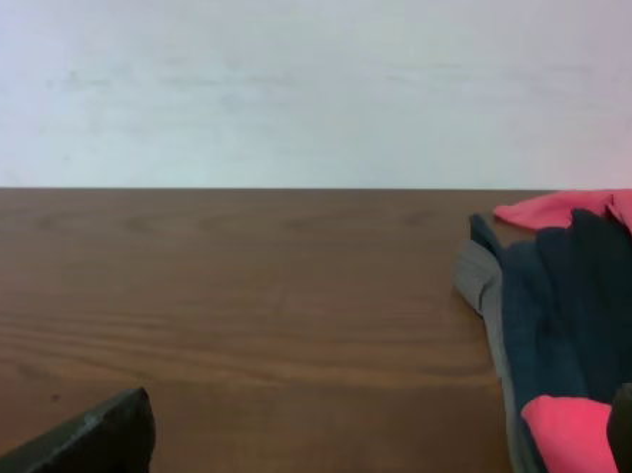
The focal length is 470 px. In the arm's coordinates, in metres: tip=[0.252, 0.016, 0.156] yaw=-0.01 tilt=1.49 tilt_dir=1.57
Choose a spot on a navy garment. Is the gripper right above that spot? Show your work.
Navy garment: at (582, 309)
Where the gripper would land: below the image
Offset right in the image ≈ 0.151 m
Offset up in the image ≈ 0.228 m
Image right, in the arm's axes = (cos(yaw), sin(yaw)) = (cos(-0.01), sin(-0.01)) = (1.000, -0.010)
Image up, in the arm's axes = (-sin(yaw), cos(yaw)) = (0.010, 1.000)
Move = offset right * image right + offset up * image up = 0.151 * (1.000, -0.010) + 0.228 * (0.010, 1.000) = (0.153, 0.226) m
Goal = tip + move = (0.252, 0.016) + (0.153, 0.226) = (0.405, 0.242) m
Distance to move = sqrt(0.153^2 + 0.226^2) = 0.273 m
Lined up (within 0.02 m)? 0.273 >= 0.02, so no
